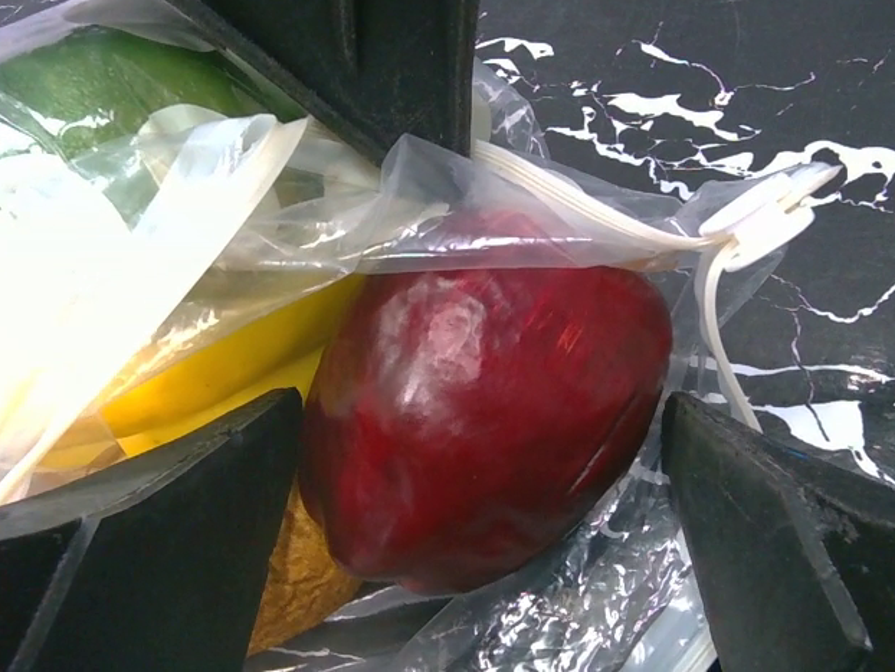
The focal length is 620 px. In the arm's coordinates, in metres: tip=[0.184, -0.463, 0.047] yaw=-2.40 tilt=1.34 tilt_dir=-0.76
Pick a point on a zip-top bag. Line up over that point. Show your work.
Zip-top bag: at (151, 183)
Spot straight below the gripper: (481, 406)
Gap right in the picture ≈ -0.037 m
Gap up in the picture ≈ 0.019 m
Picture right, in the arm's axes = (cos(yaw), sin(yaw)) = (cos(-2.40), sin(-2.40)) = (-0.737, -0.675)
Picture up, in the arm's axes = (-sin(yaw), cos(yaw)) = (0.675, -0.737)
Move = gap right * picture right + gap up * picture up = -0.037 * (-0.737, -0.675) + 0.019 * (0.675, -0.737) = (0.040, 0.011) m
Target = tip + move = (0.184, -0.463) + (0.040, 0.011) = (0.224, -0.452) m
Distance to move = sqrt(0.040^2 + 0.011^2) = 0.041 m
Lined up already (within 0.02 m)? 0.041 >= 0.02, so no
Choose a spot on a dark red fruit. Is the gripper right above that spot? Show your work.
Dark red fruit: at (481, 413)
Spot straight below the gripper: (481, 406)
Gap right in the picture ≈ 0.011 m
Gap up in the picture ≈ -0.016 m
Picture right, in the arm's axes = (cos(yaw), sin(yaw)) = (cos(-2.40), sin(-2.40)) = (-0.737, -0.675)
Picture up, in the arm's axes = (-sin(yaw), cos(yaw)) = (0.675, -0.737)
Move = gap right * picture right + gap up * picture up = 0.011 * (-0.737, -0.675) + (-0.016) * (0.675, -0.737) = (-0.019, 0.004) m
Target = tip + move = (0.184, -0.463) + (-0.019, 0.004) = (0.165, -0.459) m
Distance to move = sqrt((-0.019)^2 + 0.004^2) = 0.019 m
Lined up (within 0.02 m)? 0.019 < 0.02, so yes
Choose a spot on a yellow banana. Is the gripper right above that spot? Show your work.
Yellow banana: at (222, 370)
Spot straight below the gripper: (481, 406)
Gap right in the picture ≈ -0.045 m
Gap up in the picture ≈ -0.001 m
Picture right, in the arm's axes = (cos(yaw), sin(yaw)) = (cos(-2.40), sin(-2.40)) = (-0.737, -0.675)
Picture up, in the arm's axes = (-sin(yaw), cos(yaw)) = (0.675, -0.737)
Move = gap right * picture right + gap up * picture up = -0.045 * (-0.737, -0.675) + (-0.001) * (0.675, -0.737) = (0.032, 0.031) m
Target = tip + move = (0.184, -0.463) + (0.032, 0.031) = (0.216, -0.432) m
Distance to move = sqrt(0.032^2 + 0.031^2) = 0.045 m
Lined up (within 0.02 m)? 0.045 >= 0.02, so no
